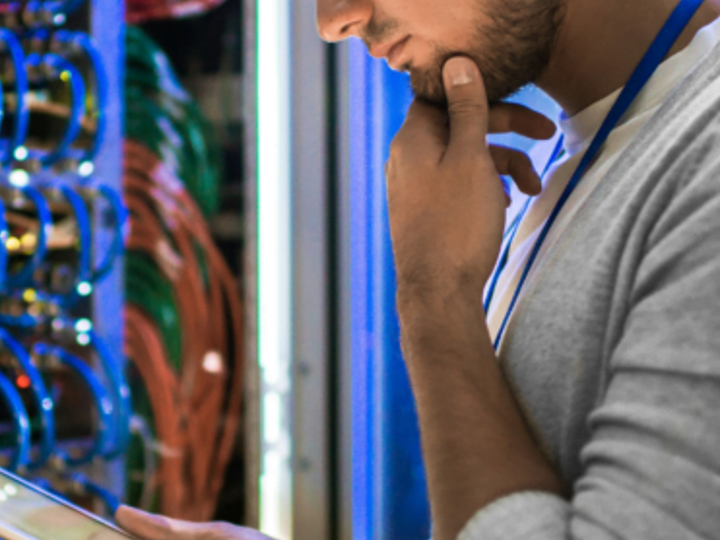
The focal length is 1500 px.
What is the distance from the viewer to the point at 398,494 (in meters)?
2.23

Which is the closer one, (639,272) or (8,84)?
(639,272)

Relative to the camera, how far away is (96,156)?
217 cm

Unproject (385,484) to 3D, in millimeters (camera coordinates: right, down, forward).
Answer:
(35, 312, 2202)

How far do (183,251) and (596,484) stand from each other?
158 centimetres

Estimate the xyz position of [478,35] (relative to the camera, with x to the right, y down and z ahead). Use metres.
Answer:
(0.09, -0.18, 1.14)

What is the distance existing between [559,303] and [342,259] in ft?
3.74

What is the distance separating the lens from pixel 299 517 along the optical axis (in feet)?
7.05

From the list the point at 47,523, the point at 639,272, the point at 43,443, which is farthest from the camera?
the point at 43,443

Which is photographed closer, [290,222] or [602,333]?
[602,333]

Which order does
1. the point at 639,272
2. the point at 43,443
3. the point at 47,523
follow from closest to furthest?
the point at 639,272
the point at 47,523
the point at 43,443

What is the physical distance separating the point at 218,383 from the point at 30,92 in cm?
55

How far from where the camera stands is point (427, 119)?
1175 mm

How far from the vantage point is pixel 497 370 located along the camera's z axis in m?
1.00

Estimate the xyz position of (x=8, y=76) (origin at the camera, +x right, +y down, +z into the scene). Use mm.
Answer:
(-528, -291, 2216)

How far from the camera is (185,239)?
2.37 meters

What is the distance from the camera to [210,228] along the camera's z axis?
2.36m

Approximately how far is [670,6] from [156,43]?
1439mm

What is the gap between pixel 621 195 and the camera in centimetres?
100

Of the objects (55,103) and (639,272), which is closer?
(639,272)

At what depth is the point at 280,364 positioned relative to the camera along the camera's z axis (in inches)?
84.2

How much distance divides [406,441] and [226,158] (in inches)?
20.4

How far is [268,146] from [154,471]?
23.5 inches
